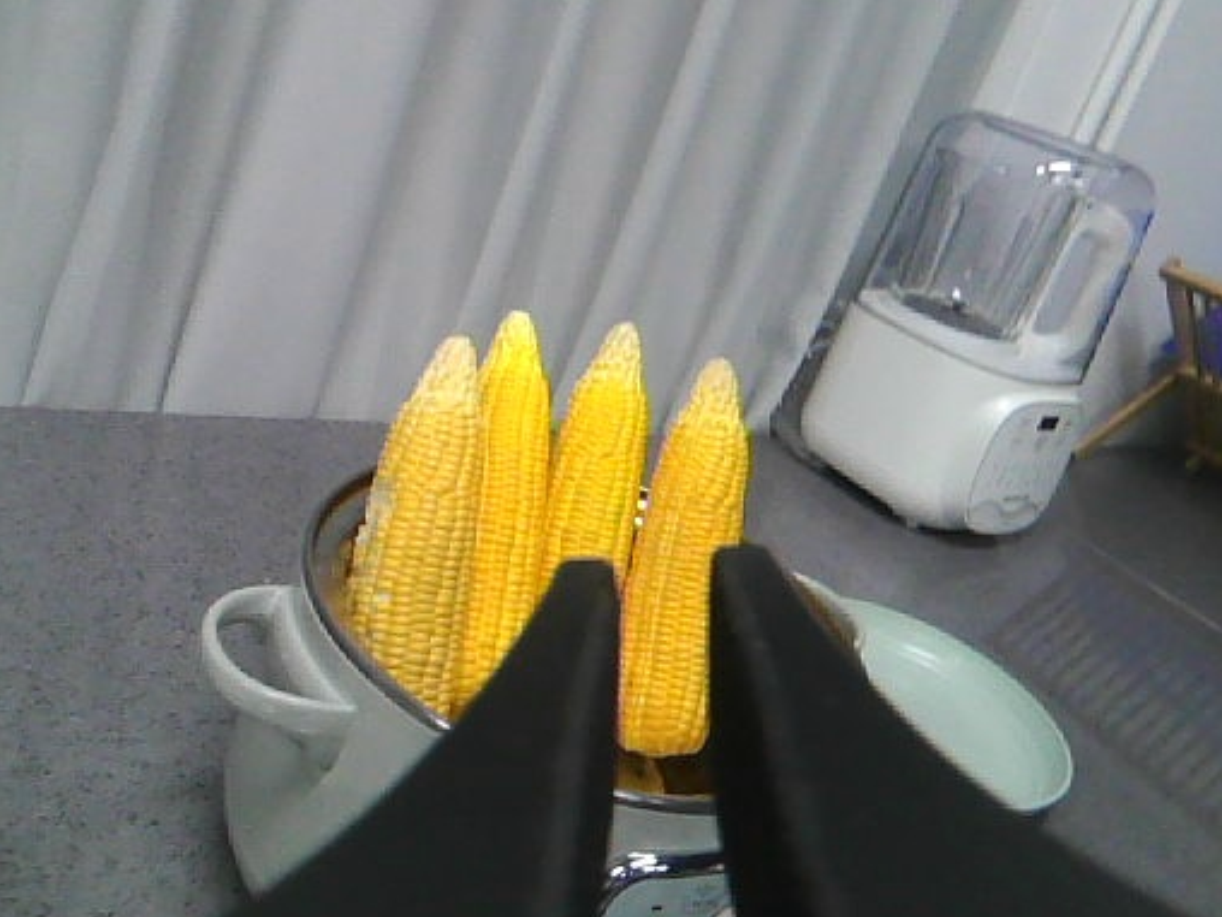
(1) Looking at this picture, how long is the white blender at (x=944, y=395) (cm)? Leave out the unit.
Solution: 36.0
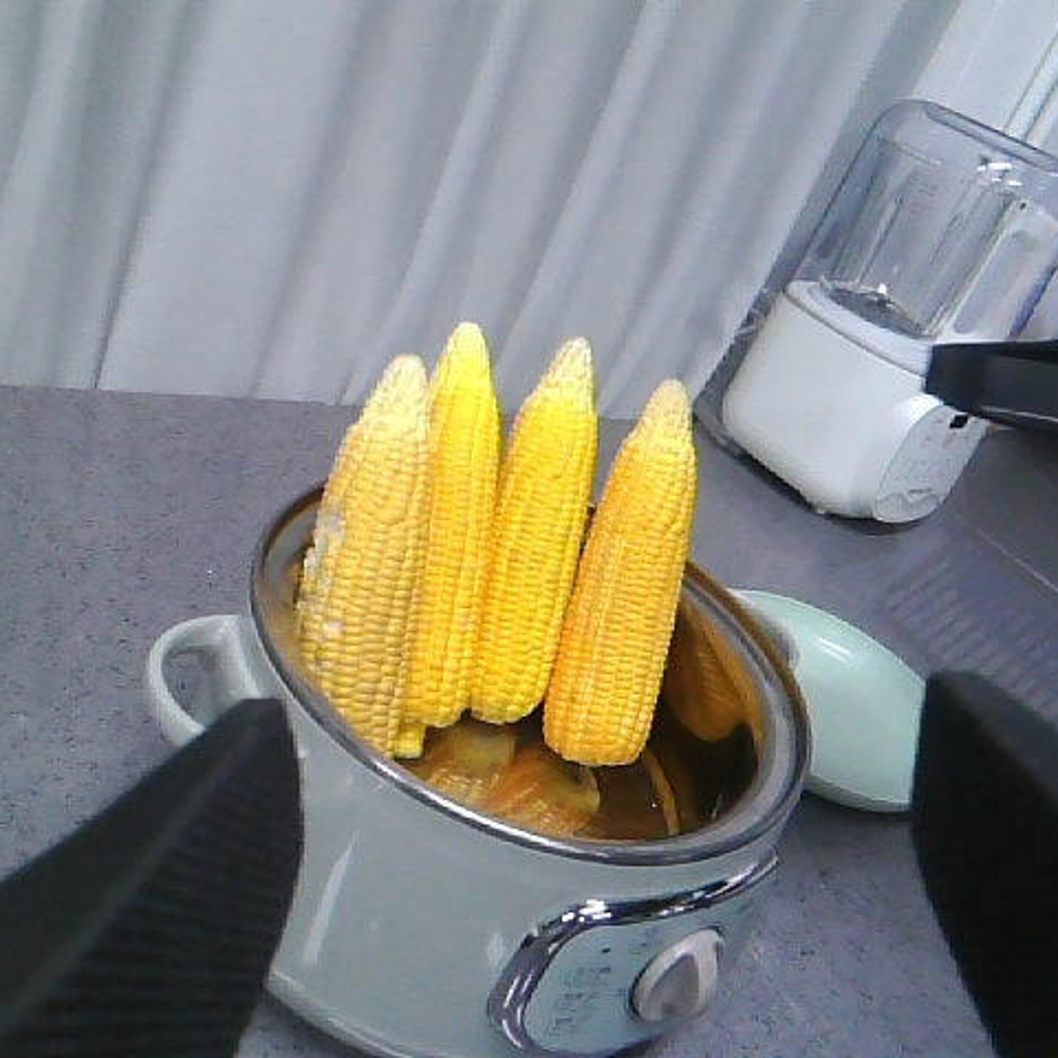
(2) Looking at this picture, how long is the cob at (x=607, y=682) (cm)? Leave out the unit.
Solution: 18.1
